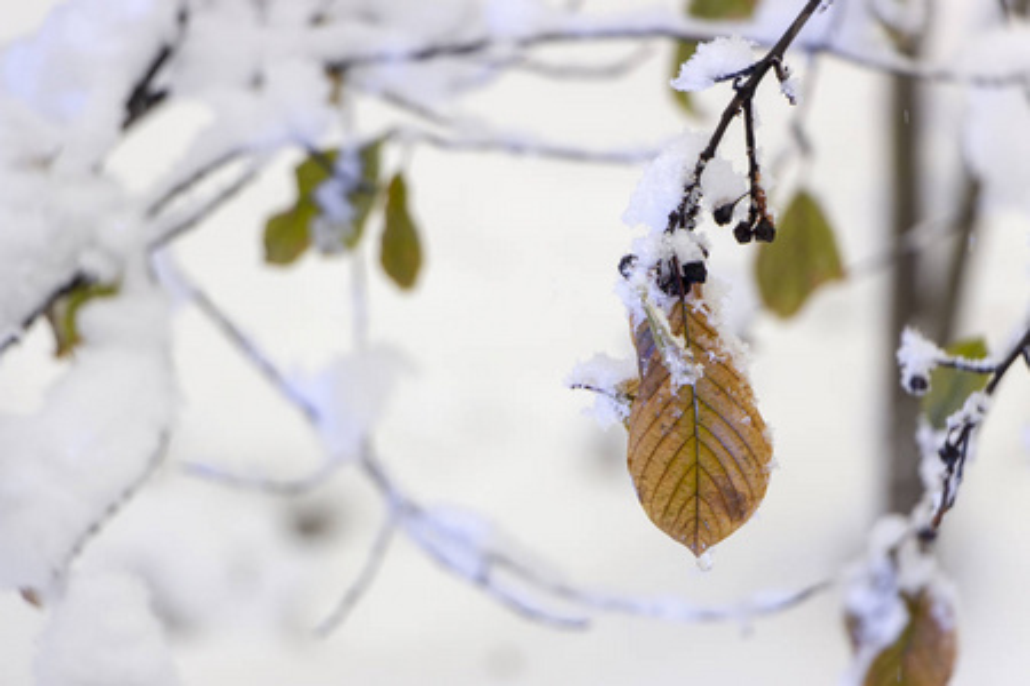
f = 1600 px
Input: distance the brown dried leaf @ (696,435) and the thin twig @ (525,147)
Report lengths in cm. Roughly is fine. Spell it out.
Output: twenty-two centimetres
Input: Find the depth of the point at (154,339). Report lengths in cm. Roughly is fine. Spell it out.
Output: forty-seven centimetres
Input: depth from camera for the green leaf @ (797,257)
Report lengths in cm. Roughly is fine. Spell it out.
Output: fifty-five centimetres
